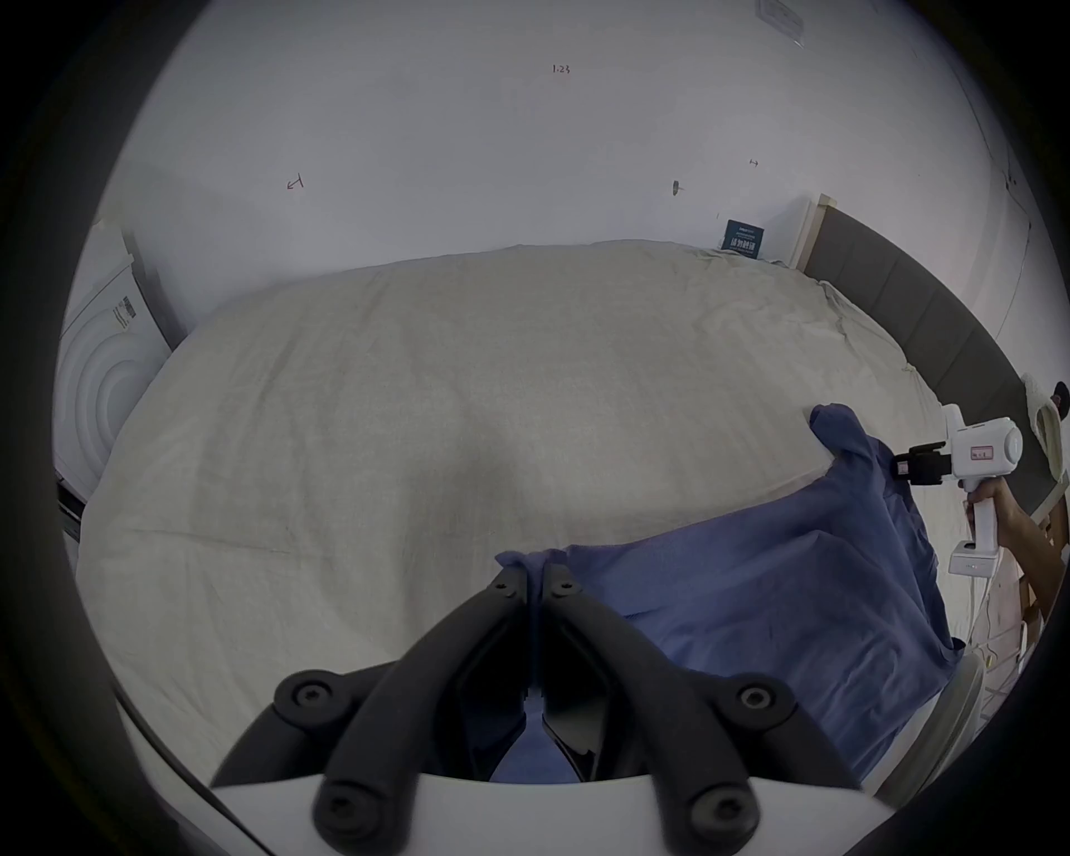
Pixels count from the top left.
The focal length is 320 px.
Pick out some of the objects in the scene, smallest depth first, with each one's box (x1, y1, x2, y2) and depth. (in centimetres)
- beige bed sheet: [77, 241, 944, 779], 26.9 cm
- dark blue box: [721, 220, 763, 259], 77.7 cm

